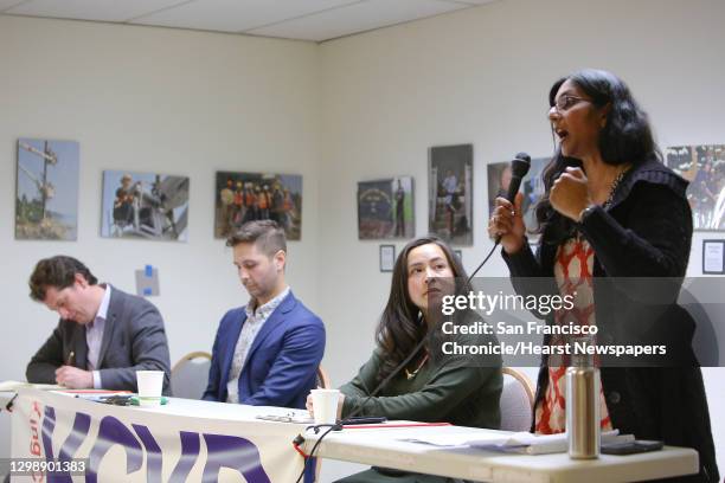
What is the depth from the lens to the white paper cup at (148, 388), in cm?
318.9
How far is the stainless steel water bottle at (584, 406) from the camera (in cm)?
190.3
